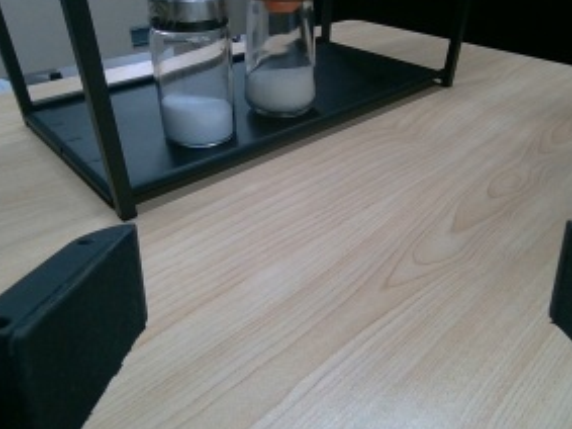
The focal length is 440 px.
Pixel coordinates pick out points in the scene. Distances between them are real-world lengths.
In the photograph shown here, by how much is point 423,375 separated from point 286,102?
270 mm

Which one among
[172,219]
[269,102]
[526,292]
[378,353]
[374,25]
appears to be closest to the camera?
[378,353]

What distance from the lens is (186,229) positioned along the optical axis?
0.918ft

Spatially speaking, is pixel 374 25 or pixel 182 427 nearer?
pixel 182 427

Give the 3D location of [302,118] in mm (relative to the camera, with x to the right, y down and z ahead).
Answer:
(15, -87, 399)

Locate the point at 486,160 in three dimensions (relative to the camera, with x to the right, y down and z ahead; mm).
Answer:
(166, -45, 358)

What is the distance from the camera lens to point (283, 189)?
0.320 m

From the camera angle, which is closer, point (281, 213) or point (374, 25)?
point (281, 213)

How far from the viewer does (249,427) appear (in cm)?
17.2

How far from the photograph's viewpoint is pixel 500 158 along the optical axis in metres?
0.361

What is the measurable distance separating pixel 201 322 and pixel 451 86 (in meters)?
0.431

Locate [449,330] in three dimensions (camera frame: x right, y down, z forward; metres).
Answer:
(0.080, 0.056, 0.210)

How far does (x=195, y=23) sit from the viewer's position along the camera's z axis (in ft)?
0.968

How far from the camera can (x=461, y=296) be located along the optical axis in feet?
0.755

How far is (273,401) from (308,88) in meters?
0.288

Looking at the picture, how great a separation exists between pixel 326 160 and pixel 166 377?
0.718 ft

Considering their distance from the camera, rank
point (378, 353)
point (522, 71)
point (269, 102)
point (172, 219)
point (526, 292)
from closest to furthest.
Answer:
point (378, 353), point (526, 292), point (172, 219), point (269, 102), point (522, 71)

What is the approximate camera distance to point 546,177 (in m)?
0.335

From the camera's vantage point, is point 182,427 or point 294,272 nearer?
point 182,427

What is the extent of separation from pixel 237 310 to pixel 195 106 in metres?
0.172

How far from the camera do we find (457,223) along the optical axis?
28.4 centimetres

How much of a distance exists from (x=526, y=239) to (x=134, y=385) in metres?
0.237

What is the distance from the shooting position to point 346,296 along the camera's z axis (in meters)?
0.231
